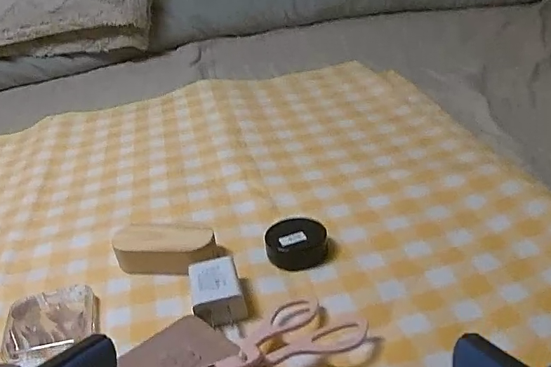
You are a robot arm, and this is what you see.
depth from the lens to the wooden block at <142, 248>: 40.1 centimeters
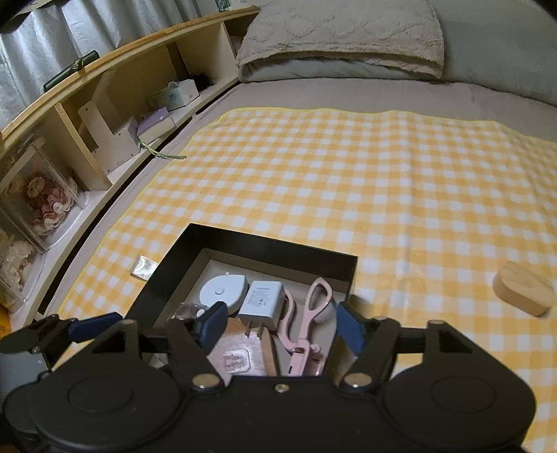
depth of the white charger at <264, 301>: 25.0 centimeters
